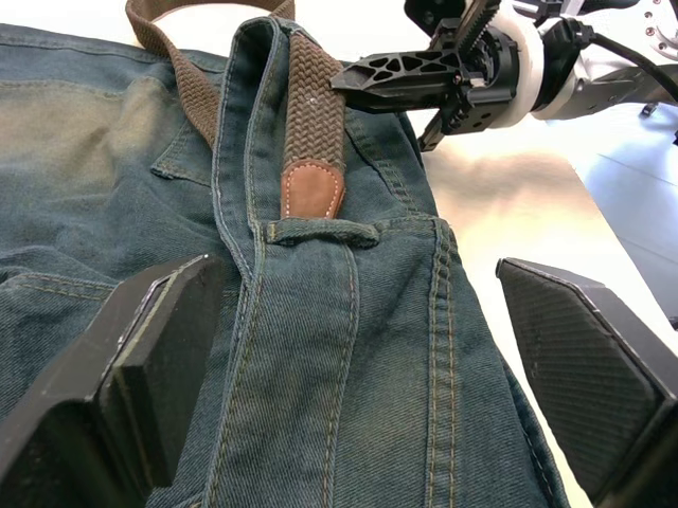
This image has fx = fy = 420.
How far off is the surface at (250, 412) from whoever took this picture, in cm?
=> About 13.8 cm.
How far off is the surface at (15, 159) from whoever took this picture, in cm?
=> About 26.0 cm.
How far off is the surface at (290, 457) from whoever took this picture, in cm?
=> About 14.0 cm.
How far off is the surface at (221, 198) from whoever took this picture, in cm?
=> About 21.5 cm.
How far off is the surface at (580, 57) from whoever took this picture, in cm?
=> About 24.2 cm.
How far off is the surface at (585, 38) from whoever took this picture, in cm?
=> About 23.4 cm.
